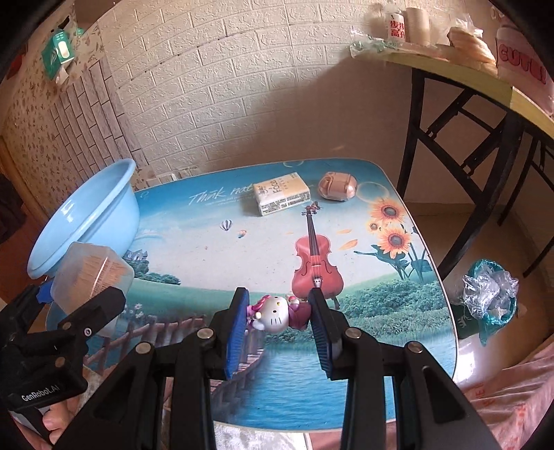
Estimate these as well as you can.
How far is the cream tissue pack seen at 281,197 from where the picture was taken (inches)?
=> About 9.7in
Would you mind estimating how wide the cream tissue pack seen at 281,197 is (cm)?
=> About 6.3cm
